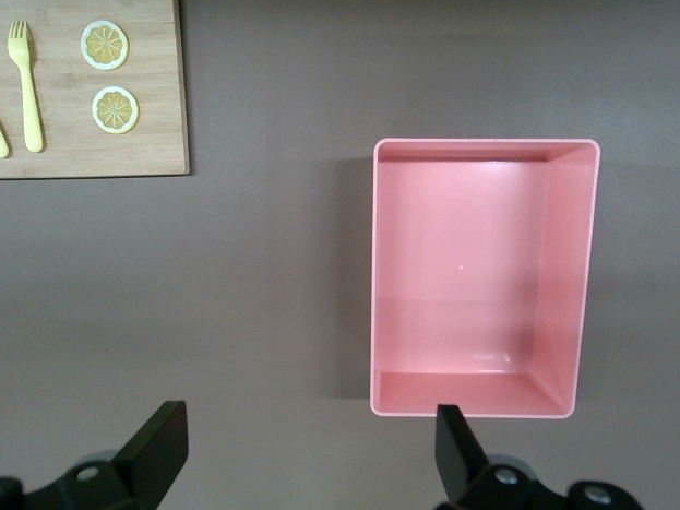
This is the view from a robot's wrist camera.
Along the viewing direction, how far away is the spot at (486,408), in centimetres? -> 50.6 cm.
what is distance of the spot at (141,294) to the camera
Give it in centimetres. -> 59.6 cm from the camera.
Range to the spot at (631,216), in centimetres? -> That's 55.2 cm.
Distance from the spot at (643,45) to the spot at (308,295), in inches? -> Approximately 20.9 in.
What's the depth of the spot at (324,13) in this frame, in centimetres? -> Estimated at 52.9 cm.
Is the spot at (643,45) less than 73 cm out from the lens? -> yes
